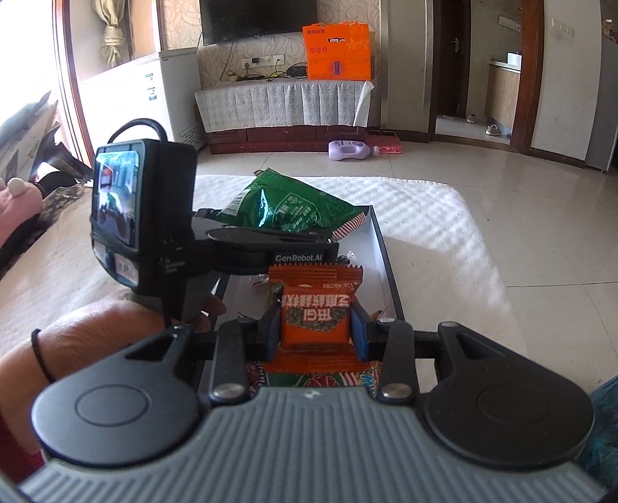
Prompt: How far is the surface at <91, 98> from where the picture was taken? (in m)
Response: I'd say 1.55 meters.

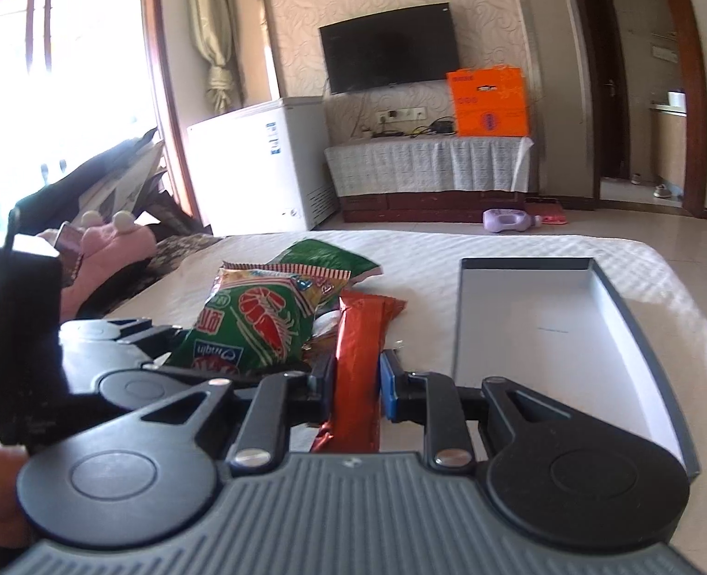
Prompt: How far is the surface at <255, 343> from where the picture was taken? (in m)
Response: I'd say 0.20 meters.

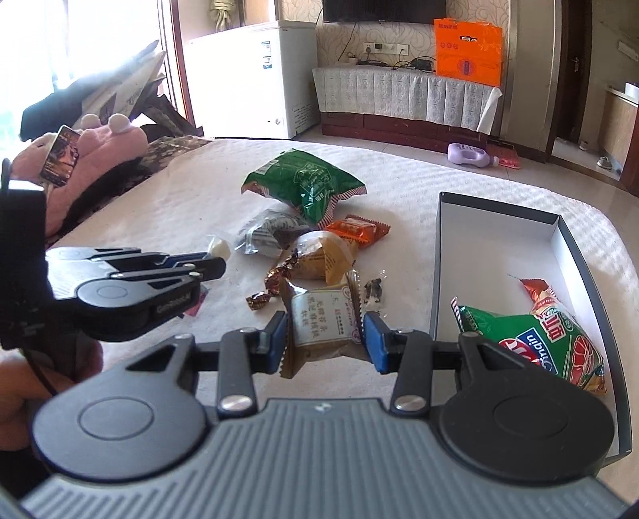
Prompt: How far is the surface at <550, 86> from where the picture was taken? (in m)
Response: I'd say 1.39 meters.

